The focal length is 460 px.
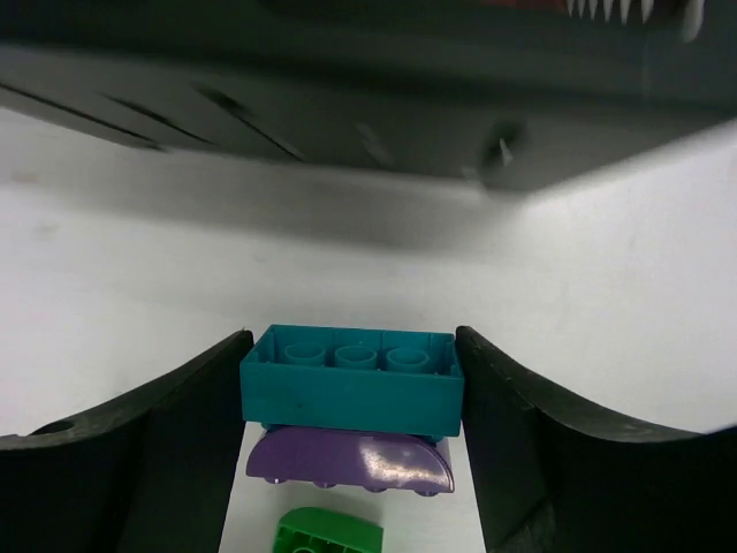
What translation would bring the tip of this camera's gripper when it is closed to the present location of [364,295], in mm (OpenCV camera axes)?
(2, -12, 63)

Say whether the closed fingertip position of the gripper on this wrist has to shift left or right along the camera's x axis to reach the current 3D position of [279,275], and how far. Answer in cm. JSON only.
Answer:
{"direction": "left", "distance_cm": 3.8}

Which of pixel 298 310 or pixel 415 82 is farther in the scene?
pixel 298 310

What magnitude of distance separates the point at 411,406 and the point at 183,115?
0.102 metres

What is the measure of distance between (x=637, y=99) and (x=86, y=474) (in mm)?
100

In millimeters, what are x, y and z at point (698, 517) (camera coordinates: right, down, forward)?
(31, 23, 43)

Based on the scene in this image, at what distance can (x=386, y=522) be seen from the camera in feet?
0.722

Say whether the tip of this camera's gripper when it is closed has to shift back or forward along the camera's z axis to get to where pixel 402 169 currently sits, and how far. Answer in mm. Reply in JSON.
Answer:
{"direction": "forward", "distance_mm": 23}

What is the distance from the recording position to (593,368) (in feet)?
0.674

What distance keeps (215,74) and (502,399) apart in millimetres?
84

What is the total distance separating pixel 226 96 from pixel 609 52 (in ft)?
0.248

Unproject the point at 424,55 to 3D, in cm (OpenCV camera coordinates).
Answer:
(0.9, -3.8, 7.7)

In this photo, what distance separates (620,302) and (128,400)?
196 millimetres

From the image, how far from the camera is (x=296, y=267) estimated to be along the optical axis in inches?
8.43

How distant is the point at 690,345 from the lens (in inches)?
7.91

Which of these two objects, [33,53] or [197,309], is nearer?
[33,53]

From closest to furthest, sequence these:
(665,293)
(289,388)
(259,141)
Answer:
1. (289,388)
2. (259,141)
3. (665,293)

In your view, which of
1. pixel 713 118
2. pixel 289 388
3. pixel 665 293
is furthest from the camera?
pixel 665 293

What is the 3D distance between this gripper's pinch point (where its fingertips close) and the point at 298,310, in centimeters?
7.3

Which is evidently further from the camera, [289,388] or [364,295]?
[364,295]

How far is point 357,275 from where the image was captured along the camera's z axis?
212mm

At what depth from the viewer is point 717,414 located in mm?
202

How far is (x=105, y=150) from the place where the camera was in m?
0.218

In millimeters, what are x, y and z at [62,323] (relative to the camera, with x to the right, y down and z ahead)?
(-155, 22, 227)

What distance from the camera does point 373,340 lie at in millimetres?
137

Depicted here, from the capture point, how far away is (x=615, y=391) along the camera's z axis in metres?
0.205

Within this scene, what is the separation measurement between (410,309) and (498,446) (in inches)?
4.62
